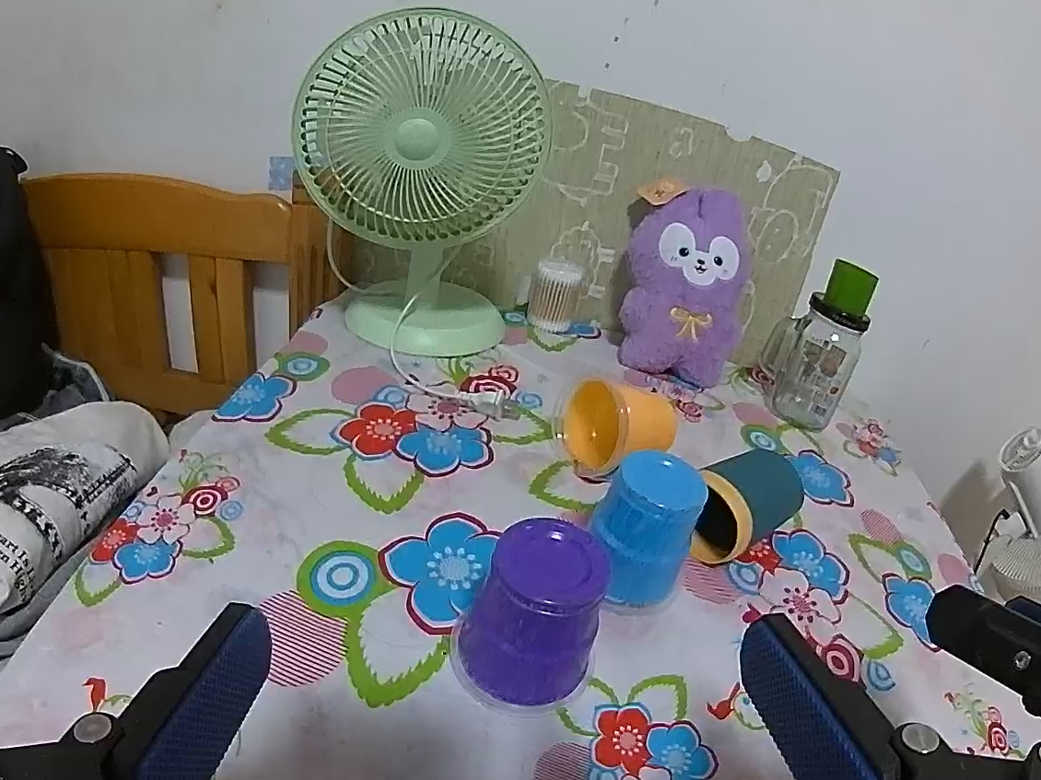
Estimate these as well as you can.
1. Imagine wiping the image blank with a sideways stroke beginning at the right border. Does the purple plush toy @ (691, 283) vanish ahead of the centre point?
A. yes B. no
A
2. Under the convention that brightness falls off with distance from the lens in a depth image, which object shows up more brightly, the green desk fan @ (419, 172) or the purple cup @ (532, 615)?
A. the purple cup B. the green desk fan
A
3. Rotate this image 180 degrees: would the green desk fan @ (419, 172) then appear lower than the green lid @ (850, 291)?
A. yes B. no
A
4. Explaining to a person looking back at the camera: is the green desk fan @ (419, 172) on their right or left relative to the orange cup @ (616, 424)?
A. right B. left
A
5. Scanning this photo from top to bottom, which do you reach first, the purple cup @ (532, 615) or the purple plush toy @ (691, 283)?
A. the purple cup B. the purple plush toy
B
